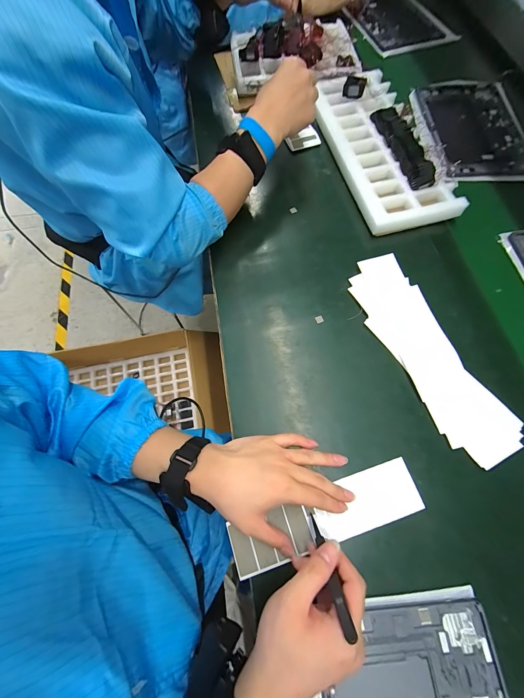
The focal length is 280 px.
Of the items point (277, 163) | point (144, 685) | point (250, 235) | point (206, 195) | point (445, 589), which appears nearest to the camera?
point (144, 685)

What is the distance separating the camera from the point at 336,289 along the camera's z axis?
41.9 cm

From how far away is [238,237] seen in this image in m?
0.462

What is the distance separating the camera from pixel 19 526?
17.2 centimetres

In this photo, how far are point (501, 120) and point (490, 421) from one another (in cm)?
62.4

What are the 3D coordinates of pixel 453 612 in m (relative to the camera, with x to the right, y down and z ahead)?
(0.191, 0.263, 0.276)

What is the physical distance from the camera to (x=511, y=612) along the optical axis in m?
0.284

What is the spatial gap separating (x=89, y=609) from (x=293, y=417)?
0.245 meters

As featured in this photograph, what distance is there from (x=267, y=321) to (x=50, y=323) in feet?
4.026

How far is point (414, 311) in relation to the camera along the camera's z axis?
1.278 ft

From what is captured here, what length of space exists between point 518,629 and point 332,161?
677 millimetres

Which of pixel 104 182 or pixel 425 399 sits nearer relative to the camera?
pixel 104 182

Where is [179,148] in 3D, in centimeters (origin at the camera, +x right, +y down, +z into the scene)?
(-27.1, -66.3, 91.6)

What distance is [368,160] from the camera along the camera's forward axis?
1.568ft

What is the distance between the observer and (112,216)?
33.8 cm

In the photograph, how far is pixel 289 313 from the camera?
0.402 metres

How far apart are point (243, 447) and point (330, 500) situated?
10.8cm

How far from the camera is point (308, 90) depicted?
1.321ft

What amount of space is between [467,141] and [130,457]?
786 mm

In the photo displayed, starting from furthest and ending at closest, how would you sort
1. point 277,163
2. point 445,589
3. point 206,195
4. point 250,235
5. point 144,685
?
point 277,163 > point 250,235 > point 206,195 > point 445,589 > point 144,685

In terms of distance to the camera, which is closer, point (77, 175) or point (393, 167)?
point (77, 175)

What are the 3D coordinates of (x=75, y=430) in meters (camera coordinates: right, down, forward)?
(-0.208, 0.091, 0.310)
